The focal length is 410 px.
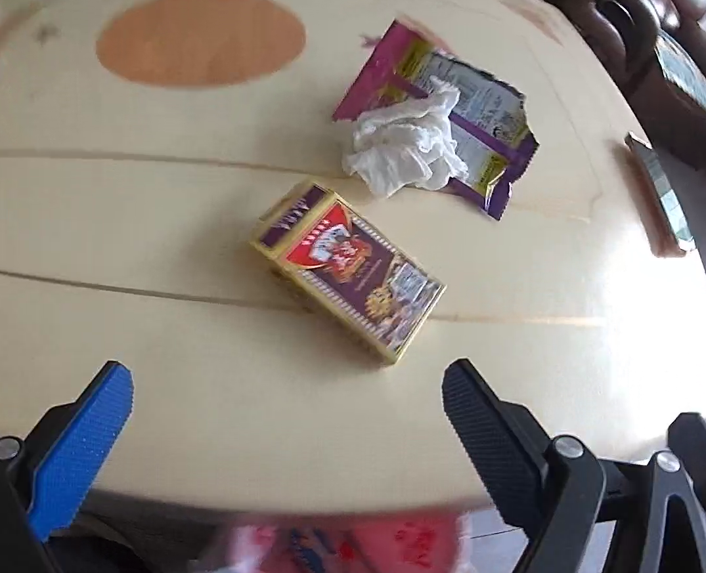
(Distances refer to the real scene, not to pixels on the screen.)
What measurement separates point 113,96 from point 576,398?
428mm

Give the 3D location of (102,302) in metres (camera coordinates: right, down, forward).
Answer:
(-0.142, 0.012, 0.199)

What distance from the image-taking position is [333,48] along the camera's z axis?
0.340 meters

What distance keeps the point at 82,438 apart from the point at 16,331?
0.169 meters

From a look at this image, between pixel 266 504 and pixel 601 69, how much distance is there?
0.759 m

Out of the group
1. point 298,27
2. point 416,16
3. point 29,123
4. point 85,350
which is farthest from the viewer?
point 416,16

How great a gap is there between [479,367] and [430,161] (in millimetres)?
140

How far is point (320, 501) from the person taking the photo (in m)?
0.193

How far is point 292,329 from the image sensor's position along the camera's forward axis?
0.225 meters

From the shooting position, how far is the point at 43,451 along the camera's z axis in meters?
0.059

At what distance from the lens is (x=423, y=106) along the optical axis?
256mm

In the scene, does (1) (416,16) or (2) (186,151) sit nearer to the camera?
(2) (186,151)

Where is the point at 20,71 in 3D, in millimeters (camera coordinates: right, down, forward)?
(-306, -201, 242)

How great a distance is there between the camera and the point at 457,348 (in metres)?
0.249

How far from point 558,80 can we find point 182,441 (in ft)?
1.882

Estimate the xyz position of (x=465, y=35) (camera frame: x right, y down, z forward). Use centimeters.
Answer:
(15.5, -30.7, 42.2)

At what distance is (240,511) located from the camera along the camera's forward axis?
18.2 centimetres

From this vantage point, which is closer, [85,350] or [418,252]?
[85,350]

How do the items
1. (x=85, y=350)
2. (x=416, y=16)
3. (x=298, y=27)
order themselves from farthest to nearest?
(x=416, y=16) > (x=298, y=27) > (x=85, y=350)

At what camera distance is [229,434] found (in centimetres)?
19.4

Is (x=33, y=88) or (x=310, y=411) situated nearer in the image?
(x=310, y=411)

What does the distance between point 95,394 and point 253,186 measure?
0.196m

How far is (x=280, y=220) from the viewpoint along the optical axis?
8.72 inches
